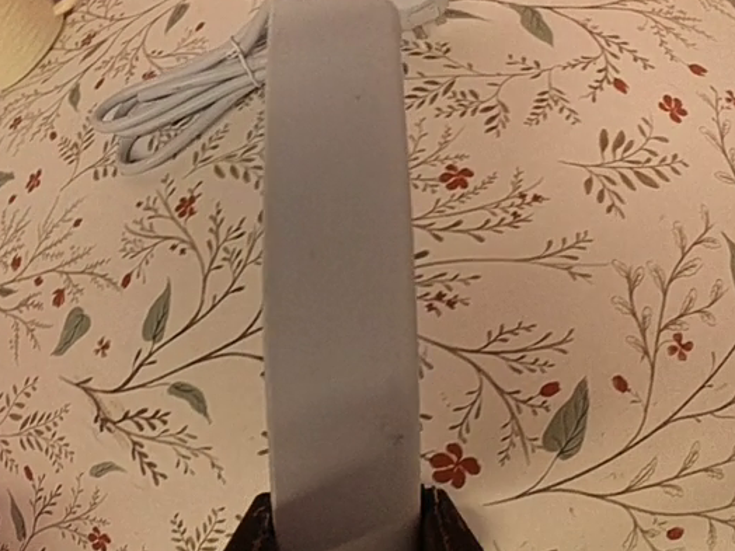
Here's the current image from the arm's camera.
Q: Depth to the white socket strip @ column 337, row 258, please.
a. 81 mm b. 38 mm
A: a. 81 mm
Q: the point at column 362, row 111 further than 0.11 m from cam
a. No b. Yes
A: a. No
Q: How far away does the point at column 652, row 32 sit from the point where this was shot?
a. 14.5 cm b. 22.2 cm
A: b. 22.2 cm
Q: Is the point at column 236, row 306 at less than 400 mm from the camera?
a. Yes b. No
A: a. Yes
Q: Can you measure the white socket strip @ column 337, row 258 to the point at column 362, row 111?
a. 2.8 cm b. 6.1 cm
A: a. 2.8 cm
